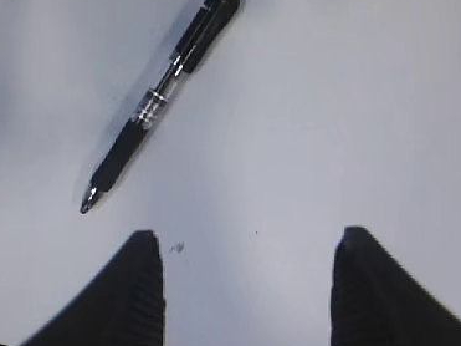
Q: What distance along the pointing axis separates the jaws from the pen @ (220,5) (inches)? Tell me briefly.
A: Looking down the gripper's axis, the fingertips are behind the pen @ (220,5) by 7.9 in.
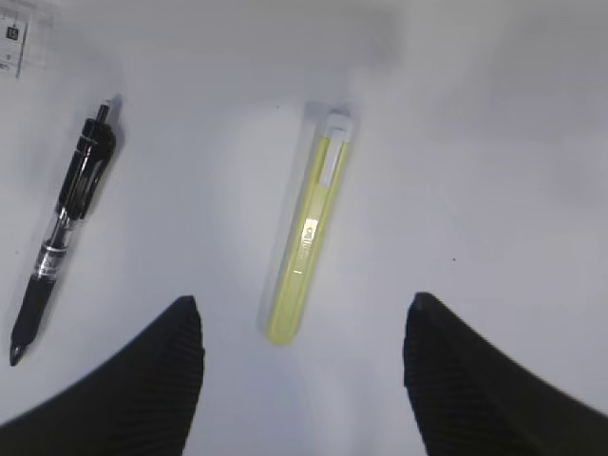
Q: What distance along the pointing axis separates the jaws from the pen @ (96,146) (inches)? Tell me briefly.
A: Looking down the gripper's axis, the fingertips are behind the pen @ (96,146) by 4.6 in.
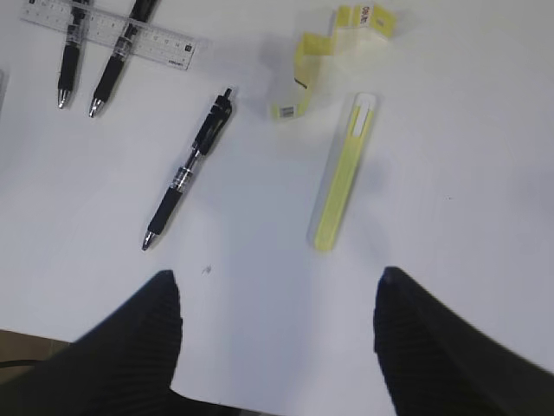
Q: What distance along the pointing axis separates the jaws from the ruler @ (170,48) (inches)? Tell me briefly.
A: Looking down the gripper's axis, the fingertips are behind the ruler @ (170,48) by 10.9 in.
